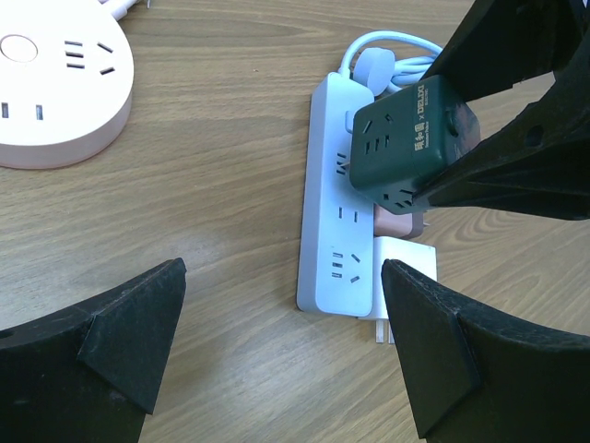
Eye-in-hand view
(1) Turned upside down, would this picture show the dark green cube adapter seen at (415, 131) on the gripper's right?
A) yes B) no
Solution: B) no
(2) Without any mirroring error, which side of the gripper does the dark green cube adapter seen at (415, 131) show up on in the camera image, right or left?
A) left B) right
Solution: B) right
